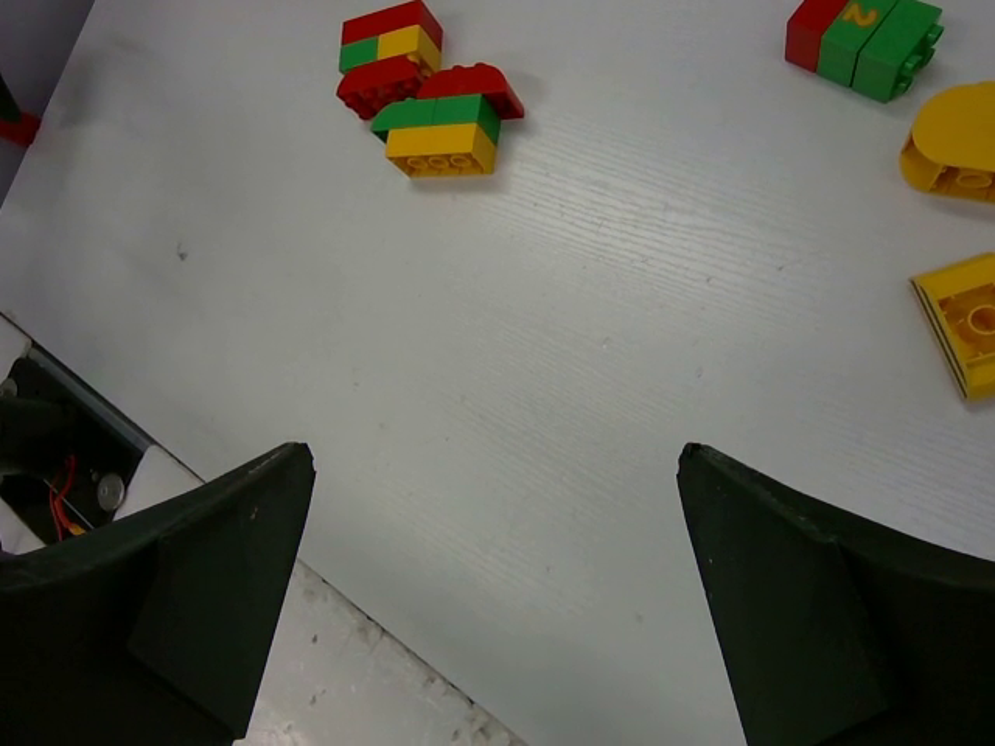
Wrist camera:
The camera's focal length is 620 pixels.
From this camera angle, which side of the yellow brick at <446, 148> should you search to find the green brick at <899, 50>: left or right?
Right
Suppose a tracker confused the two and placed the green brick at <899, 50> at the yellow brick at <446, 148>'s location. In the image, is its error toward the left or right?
Left
